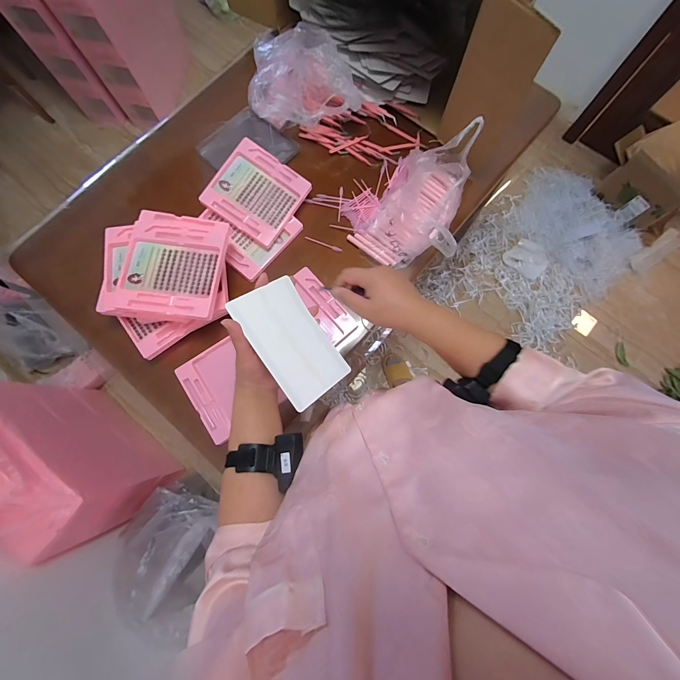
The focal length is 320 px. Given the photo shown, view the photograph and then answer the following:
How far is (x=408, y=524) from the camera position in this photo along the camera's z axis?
0.822ft

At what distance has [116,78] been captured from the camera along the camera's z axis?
162.7 centimetres

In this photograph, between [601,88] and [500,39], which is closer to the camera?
[500,39]

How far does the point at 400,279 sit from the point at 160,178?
780 mm

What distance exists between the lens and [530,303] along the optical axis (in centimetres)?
160.3

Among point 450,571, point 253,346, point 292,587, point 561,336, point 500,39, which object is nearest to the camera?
point 450,571

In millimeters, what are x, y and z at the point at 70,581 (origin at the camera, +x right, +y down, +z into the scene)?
(-769, 690, 903)

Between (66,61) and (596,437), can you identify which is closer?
(596,437)

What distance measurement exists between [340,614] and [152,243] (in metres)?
0.698

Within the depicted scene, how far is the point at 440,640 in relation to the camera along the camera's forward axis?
0.590 ft

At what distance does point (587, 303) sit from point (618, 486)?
1821mm

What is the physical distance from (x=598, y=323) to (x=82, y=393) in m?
2.446

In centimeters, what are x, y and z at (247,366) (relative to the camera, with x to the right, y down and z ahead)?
(-12.7, 3.6, 43.6)

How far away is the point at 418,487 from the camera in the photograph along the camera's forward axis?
276mm

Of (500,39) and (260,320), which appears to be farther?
(500,39)

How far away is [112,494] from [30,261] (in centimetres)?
75.1

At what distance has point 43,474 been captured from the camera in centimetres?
85.2

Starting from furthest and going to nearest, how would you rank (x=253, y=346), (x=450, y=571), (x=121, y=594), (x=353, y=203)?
(x=121, y=594), (x=353, y=203), (x=253, y=346), (x=450, y=571)

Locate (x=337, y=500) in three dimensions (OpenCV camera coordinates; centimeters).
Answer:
(-0.2, 14.9, 29.4)

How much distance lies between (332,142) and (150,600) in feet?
4.554

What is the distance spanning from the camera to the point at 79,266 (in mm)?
814

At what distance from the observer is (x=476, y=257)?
165.0 centimetres

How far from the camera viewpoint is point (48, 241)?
783 mm
